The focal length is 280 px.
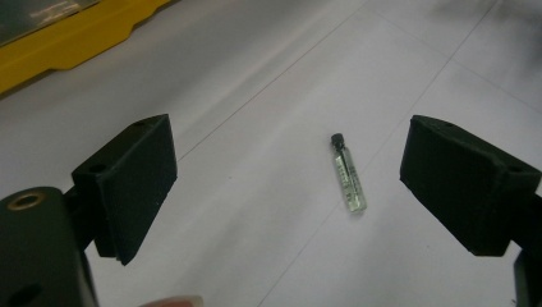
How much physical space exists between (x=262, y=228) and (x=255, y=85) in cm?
10.6

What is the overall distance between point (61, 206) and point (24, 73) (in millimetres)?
172

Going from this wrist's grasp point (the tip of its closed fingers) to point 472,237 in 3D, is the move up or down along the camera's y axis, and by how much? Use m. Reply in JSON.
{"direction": "down", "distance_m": 0.027}

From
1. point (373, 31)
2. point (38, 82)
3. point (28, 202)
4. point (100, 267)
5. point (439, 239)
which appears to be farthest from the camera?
point (373, 31)

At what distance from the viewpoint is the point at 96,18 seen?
0.191 m

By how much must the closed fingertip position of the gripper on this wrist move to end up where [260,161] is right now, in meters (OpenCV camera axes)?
(-0.012, 0.010, 0.073)

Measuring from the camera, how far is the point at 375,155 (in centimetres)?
19.2

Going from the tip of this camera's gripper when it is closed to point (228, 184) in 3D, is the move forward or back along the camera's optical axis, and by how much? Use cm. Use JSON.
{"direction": "forward", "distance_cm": 6.4}

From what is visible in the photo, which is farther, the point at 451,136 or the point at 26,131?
the point at 26,131

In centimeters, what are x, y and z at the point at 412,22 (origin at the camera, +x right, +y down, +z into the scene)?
(13.4, -12.5, 26.1)

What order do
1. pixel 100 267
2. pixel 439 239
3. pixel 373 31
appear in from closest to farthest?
pixel 100 267 → pixel 439 239 → pixel 373 31

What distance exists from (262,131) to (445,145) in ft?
0.411

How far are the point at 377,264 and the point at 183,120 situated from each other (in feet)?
0.496

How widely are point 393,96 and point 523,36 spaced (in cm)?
16.9

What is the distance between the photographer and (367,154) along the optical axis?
7.54 inches

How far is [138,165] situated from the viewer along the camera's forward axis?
3.08 inches

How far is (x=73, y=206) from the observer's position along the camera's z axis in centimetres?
6.7

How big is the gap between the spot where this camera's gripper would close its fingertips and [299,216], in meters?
0.074

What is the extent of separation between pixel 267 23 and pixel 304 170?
0.140m

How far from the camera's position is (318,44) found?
0.235 m

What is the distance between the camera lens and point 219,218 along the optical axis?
162 mm

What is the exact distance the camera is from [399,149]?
196 millimetres

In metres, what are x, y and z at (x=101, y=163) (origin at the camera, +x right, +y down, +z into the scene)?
(-0.043, 0.002, 0.069)

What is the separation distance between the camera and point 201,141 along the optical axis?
18.3 cm

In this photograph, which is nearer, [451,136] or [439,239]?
[451,136]

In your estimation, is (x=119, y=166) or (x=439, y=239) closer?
(x=119, y=166)

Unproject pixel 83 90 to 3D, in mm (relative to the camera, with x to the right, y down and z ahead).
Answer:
(-131, -44, 192)
